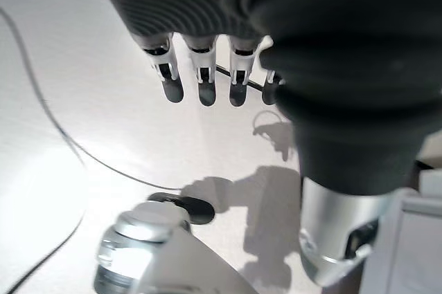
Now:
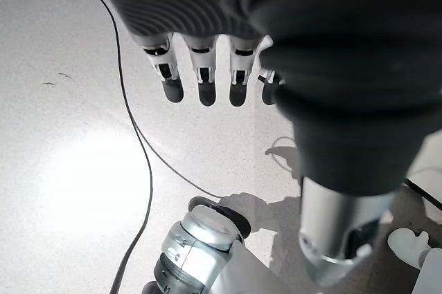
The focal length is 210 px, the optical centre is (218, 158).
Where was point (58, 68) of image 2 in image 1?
out of view
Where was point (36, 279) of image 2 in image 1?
out of view
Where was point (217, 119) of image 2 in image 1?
[156, 109]
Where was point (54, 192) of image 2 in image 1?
out of view
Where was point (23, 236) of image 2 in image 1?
out of view
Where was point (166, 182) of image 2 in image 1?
[115, 187]
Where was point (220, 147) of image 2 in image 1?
[166, 138]
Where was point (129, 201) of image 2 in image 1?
[79, 217]
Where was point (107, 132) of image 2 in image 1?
[33, 149]
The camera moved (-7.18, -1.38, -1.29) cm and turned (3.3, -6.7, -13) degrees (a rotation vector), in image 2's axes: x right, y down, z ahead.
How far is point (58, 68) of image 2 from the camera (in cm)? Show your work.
Match in image 1: out of view, so can't triangulate
Depth ≈ 65.8 cm
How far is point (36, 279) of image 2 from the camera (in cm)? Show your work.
Match in image 1: out of view, so can't triangulate
Depth ≈ 55.8 cm
